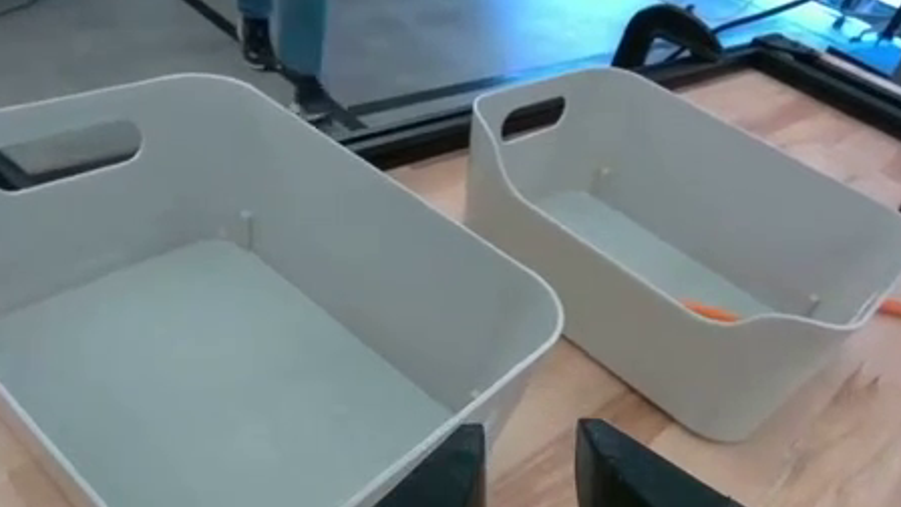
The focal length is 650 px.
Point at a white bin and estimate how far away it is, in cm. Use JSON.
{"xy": [650, 208], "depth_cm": 39.2}
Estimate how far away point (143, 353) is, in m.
0.262
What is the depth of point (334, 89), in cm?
224.7
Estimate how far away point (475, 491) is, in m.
0.080
